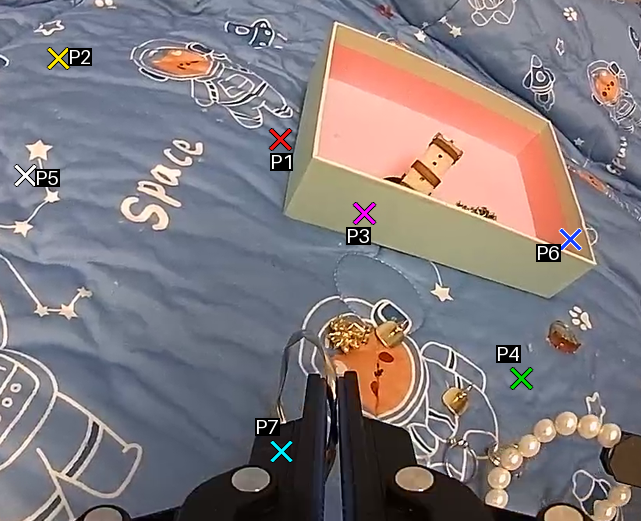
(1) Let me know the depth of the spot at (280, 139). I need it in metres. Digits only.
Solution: 0.300
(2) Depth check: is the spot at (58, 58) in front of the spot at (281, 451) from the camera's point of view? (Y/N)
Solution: N.
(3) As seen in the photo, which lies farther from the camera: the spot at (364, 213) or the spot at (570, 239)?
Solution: spot at (570, 239)
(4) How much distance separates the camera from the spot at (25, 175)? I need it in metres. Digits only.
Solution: 0.196
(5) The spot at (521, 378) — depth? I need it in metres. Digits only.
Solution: 0.244
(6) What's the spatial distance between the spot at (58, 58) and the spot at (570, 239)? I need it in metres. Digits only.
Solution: 0.370
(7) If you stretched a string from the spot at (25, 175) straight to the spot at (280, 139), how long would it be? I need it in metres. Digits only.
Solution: 0.160
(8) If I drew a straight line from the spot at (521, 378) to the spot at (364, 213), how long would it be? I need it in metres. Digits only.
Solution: 0.127
